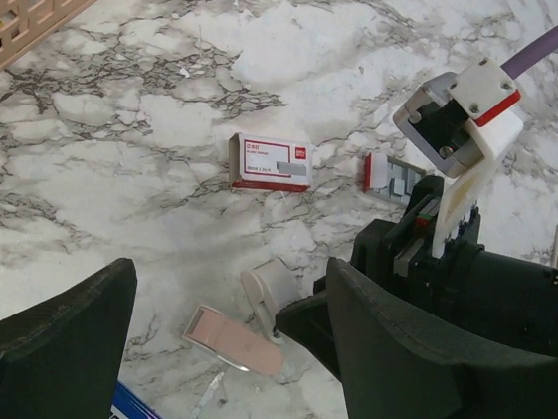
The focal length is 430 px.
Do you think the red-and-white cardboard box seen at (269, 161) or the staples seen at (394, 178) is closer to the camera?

Looks like the red-and-white cardboard box.

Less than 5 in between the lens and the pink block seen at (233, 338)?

no

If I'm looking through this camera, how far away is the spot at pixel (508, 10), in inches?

23.1 in or so.

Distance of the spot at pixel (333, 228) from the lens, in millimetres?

Around 384 mm.

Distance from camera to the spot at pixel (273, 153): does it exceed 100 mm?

yes

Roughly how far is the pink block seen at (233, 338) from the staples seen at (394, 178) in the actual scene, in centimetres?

Just about 22.3 cm.

